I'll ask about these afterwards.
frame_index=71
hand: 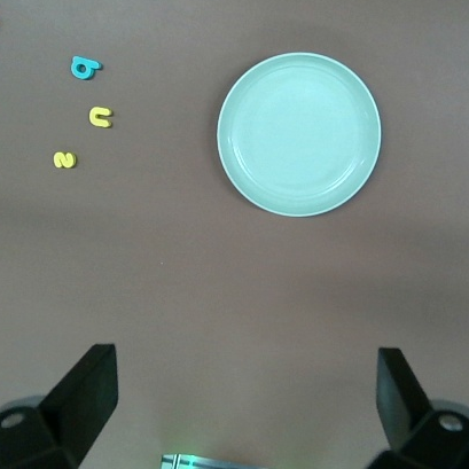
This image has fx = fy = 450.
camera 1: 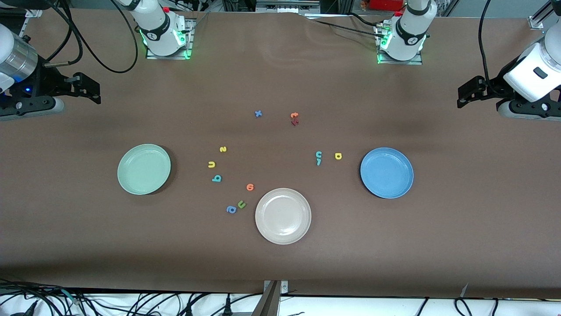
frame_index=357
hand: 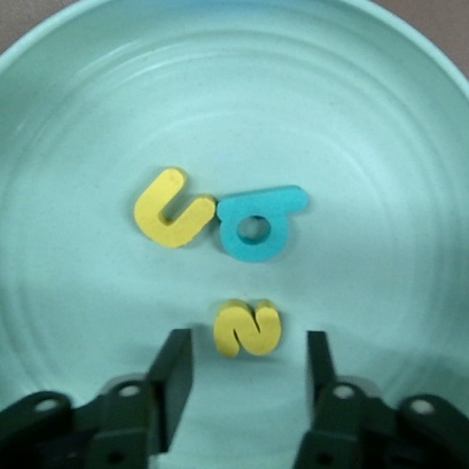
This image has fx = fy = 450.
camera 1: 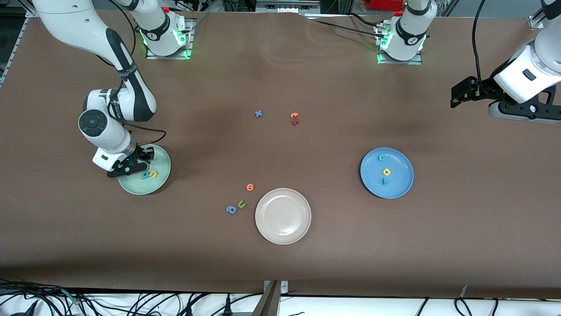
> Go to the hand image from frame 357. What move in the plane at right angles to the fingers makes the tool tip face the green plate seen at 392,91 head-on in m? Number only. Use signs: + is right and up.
[0.049, 0.096]
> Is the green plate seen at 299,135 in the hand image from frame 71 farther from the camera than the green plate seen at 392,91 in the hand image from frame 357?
yes
